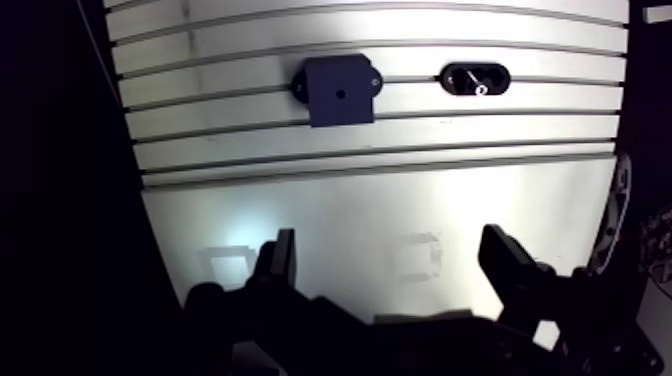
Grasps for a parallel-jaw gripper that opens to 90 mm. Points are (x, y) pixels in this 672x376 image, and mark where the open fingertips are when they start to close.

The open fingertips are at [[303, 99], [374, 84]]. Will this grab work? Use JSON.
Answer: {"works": true}

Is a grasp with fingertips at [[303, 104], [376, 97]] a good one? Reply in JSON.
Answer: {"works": true}

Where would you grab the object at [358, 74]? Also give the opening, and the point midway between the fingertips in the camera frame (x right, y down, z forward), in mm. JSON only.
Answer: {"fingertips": [[301, 93], [375, 86]], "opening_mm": 90, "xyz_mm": [20, -124, 452]}

